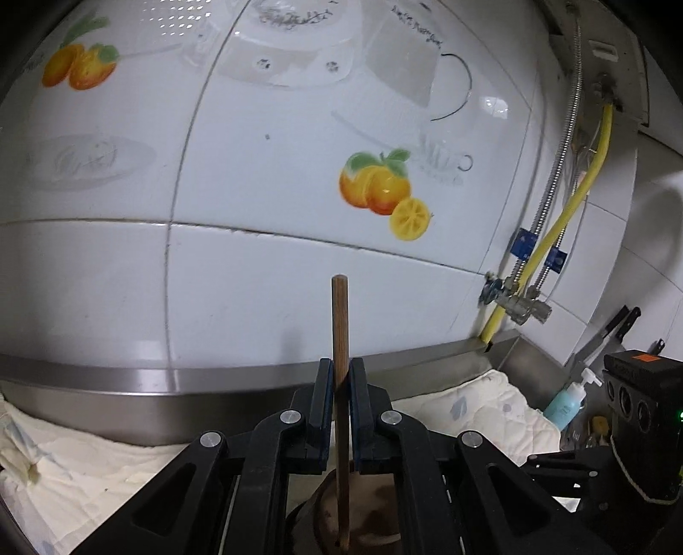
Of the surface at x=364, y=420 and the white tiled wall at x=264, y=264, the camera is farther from the white tiled wall at x=264, y=264.
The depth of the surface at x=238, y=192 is 0.135 m.
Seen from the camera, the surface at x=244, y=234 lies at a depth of 0.151 m.
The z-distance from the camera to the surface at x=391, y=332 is 0.275 m.
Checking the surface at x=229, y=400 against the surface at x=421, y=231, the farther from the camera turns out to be the surface at x=421, y=231.
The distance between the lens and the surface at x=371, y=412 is 0.084 m.
